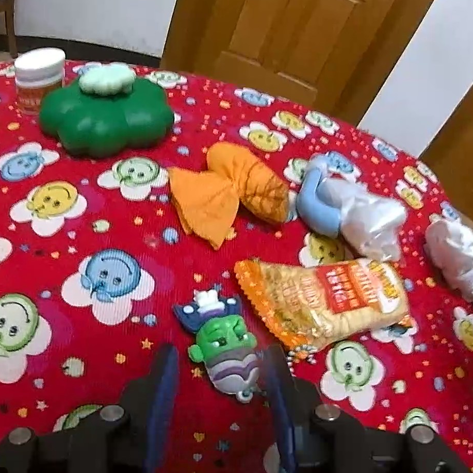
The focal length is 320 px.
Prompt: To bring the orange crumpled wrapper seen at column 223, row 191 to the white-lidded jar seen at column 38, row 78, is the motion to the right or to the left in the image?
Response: left

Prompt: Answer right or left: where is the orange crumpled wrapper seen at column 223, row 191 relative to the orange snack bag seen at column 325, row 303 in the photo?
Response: left

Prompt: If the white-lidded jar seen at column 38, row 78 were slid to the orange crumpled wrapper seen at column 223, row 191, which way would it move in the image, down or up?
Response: down

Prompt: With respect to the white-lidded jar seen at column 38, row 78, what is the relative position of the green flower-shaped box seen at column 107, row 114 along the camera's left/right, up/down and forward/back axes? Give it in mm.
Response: right 59 millimeters / down 40 millimeters / forward 5 millimeters

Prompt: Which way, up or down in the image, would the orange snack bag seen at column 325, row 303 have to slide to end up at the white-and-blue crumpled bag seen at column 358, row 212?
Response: up

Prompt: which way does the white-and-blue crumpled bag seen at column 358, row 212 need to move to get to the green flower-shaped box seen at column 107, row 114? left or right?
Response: left

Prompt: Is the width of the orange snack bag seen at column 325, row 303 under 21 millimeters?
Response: no

